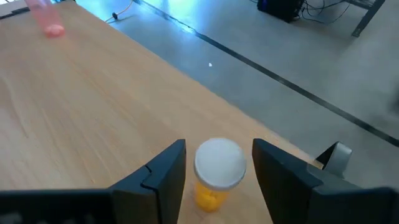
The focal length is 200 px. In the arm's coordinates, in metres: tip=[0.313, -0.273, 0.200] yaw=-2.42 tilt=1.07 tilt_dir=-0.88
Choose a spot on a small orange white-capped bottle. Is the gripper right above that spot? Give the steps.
Small orange white-capped bottle: at (216, 173)
Where the gripper would land: (223, 146)
Gap right in the image ≈ -0.006 m
Gap up in the image ≈ -0.019 m
Image right, in the arm's axes = (cos(yaw), sin(yaw)) = (cos(-2.42), sin(-2.42)) = (-0.751, -0.661)
Image up, in the arm's axes = (-sin(yaw), cos(yaw)) = (0.661, -0.751)
Move = gap right * image right + gap up * image up = -0.006 * (-0.751, -0.661) + (-0.019) * (0.661, -0.751) = (-0.008, 0.018) m
Goal = tip + move = (0.313, -0.273) + (-0.008, 0.018) = (0.305, -0.255) m
Length of the move = sqrt((-0.008)^2 + 0.018^2) = 0.01970 m
Lined up (within 0.02 m)? 0.01970 < 0.02, so yes
